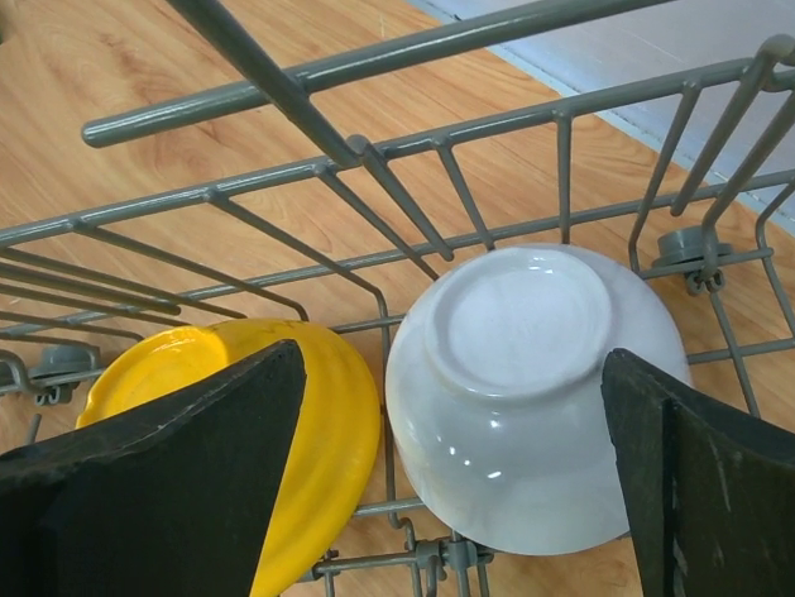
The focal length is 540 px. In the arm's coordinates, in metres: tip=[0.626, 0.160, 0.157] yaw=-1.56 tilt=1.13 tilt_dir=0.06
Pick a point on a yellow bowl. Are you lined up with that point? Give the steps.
Yellow bowl: pixel (181, 356)
Going straight down, the gripper lands at: (455, 360)
Error right in the picture ≈ -0.100 m
Error up in the picture ≈ 0.005 m
Picture right, in the arm's axes = (cos(yaw), sin(yaw)) = (cos(-1.56), sin(-1.56)) = (0.011, -1.000)
Picture up, in the arm's axes = (-sin(yaw), cos(yaw)) = (1.000, 0.011)
Move = error right × picture right + error up × picture up = -0.100 × (0.011, -1.000) + 0.005 × (1.000, 0.011) = (0.004, 0.100) m
Target = tip + move = (0.626, 0.160) + (0.004, 0.100) = (0.630, 0.260) m
Length of the move = √(0.004² + 0.100²) = 0.100 m
Lined up (within 0.02 m)? 0.100 ≥ 0.02, so no
